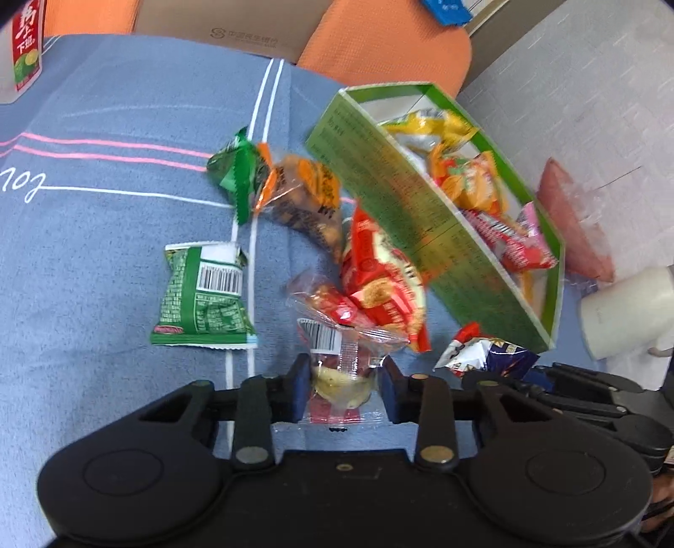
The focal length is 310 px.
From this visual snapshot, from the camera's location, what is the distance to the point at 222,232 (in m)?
0.188

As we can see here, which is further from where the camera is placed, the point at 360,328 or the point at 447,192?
the point at 447,192

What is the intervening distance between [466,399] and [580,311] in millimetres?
528

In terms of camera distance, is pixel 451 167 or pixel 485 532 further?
pixel 451 167

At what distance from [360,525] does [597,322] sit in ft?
1.873

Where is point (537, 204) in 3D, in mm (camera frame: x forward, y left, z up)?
(338, -249, 107)

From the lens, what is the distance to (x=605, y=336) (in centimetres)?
39.8

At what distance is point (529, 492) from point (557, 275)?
1.068 ft

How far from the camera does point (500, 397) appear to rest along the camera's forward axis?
0.078 metres

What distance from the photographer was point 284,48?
0.532 m

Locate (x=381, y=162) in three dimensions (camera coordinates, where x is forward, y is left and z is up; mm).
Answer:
(219, -27, 93)

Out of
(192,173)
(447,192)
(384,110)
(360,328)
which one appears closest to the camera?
(360,328)

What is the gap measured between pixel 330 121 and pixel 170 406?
0.226 meters

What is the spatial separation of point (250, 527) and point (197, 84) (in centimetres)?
31.5

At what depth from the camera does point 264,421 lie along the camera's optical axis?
2.83 inches

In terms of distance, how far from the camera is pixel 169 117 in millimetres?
194

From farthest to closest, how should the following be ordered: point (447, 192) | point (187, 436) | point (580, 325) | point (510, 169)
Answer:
1. point (580, 325)
2. point (510, 169)
3. point (447, 192)
4. point (187, 436)

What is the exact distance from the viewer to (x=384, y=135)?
0.204 metres

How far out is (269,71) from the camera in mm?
277

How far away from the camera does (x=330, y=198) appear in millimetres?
194

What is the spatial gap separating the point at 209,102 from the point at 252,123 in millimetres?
46

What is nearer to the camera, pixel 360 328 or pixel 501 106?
pixel 360 328

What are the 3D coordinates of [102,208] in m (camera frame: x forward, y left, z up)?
(0.147, 0.151, 0.050)
